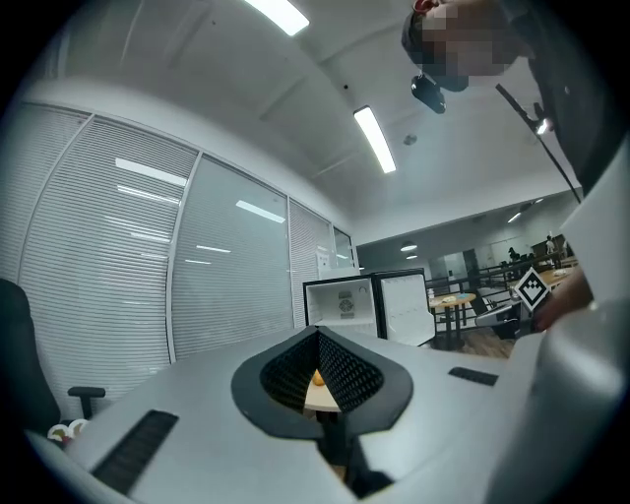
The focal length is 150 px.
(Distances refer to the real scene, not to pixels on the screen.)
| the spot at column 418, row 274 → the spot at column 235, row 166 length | 1.833 m |
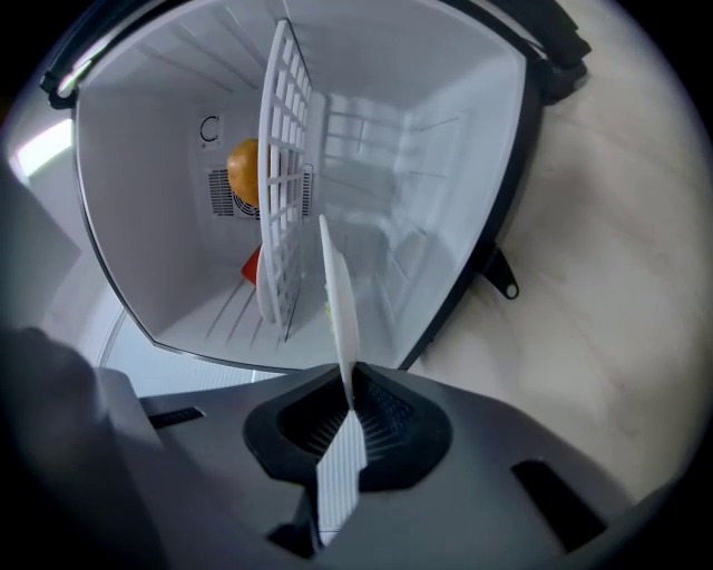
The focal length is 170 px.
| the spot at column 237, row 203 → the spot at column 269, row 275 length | 0.206 m |
